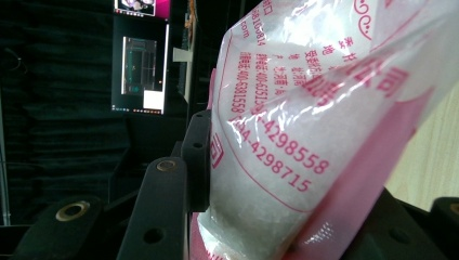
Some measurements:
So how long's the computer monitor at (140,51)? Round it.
0.72 m.
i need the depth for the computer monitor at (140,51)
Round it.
1.81 m.
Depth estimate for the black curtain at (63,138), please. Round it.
2.10 m.
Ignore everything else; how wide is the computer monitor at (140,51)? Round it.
0.41 m.
